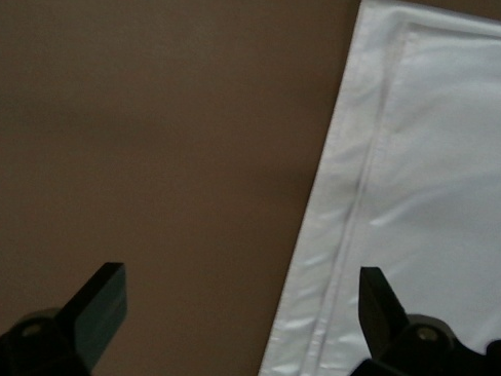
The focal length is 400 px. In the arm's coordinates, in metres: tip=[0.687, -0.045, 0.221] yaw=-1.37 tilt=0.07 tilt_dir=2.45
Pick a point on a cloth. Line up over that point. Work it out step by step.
Cloth: at (453, 186)
Spot straight below the gripper: (270, 169)
Offset right in the picture ≈ 0.172 m
Offset up in the picture ≈ -0.018 m
Picture right, in the arm's axes = (cos(yaw), sin(yaw)) = (cos(-1.37), sin(-1.37)) = (0.199, -0.980)
Picture up, in the arm's axes = (-sin(yaw), cos(yaw)) = (0.980, 0.199)
Move = offset right × picture right + offset up × picture up = 0.172 × (0.199, -0.980) + (-0.018) × (0.980, 0.199) = (0.017, -0.172) m
New position = tip + move = (0.687, -0.045) + (0.017, -0.172) = (0.704, -0.217) m
Distance to move = √(0.017² + (-0.172)²) = 0.173 m
Lined up before the move (within 0.02 m)? 0.173 ≥ 0.02, so no
